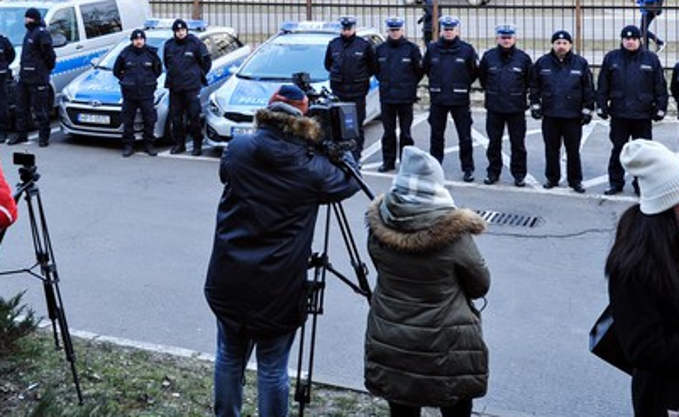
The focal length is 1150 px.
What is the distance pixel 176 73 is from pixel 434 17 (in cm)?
642

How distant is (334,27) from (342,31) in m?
1.92

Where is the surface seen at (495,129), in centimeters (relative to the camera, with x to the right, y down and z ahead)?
(186, -95, 1414)

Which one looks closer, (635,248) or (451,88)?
(635,248)

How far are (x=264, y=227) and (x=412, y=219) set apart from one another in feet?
2.87

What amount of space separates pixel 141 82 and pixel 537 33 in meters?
16.1

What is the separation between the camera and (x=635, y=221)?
14.7 feet

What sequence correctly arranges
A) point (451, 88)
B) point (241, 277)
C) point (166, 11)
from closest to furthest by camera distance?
1. point (241, 277)
2. point (451, 88)
3. point (166, 11)

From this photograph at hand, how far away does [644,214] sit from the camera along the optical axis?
444 cm

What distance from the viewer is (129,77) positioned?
50.3 ft

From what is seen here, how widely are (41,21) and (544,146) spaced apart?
7.28 metres

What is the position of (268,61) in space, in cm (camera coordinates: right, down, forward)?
(-100, -207, 1620)

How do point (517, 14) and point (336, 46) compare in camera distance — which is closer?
point (336, 46)

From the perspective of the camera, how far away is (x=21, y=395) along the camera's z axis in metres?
6.37

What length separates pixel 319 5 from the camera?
23.2 meters

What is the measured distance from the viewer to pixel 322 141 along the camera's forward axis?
220 inches

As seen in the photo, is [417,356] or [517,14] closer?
[417,356]

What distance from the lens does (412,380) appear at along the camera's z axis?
495cm

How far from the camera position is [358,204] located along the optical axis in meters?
12.7

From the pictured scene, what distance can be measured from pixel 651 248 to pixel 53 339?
4244 mm

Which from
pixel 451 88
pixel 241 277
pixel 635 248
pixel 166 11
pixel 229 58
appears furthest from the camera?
pixel 166 11

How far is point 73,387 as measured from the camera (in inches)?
257

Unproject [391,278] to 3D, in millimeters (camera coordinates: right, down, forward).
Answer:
(220, 299, 4990)
